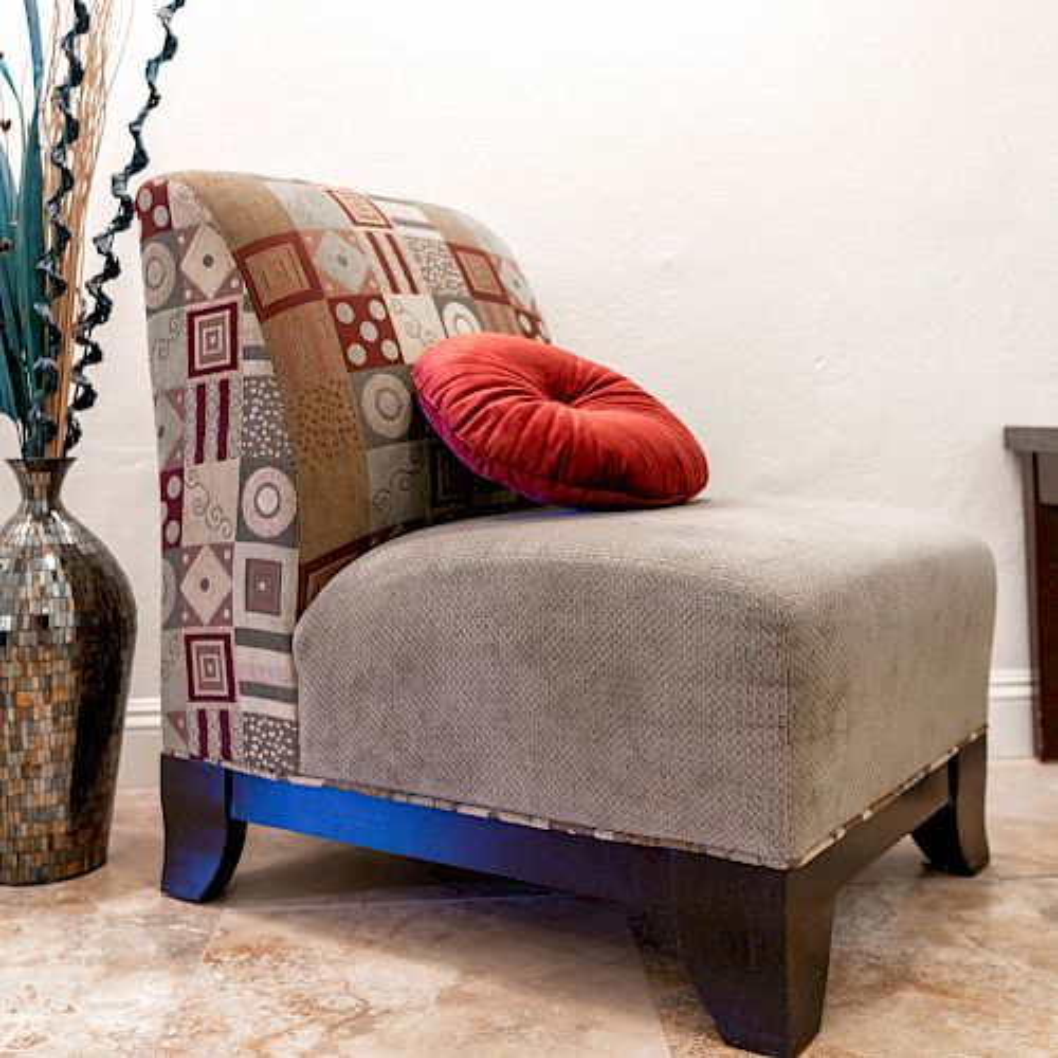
The dark wooden leg at column 197, row 828 and the gray seat cushion at column 657, row 671 are 0.68 metres apart.
The z-distance from the camera to the gray seat cushion at column 657, row 671 is 2.01 metres.
The spot at column 248, row 534 is at a depth of 2.31 metres.
Checking the vase neck at column 41, row 483 against the spot at column 568, row 771, the farther from the camera turns out to be the vase neck at column 41, row 483.
From the viewpoint of this photo, the red round pillow at column 555, row 424 is 2.26 metres away.
The segment joining the red round pillow at column 555, row 424 and the vase neck at column 41, row 483 has a length of 0.70 metres.
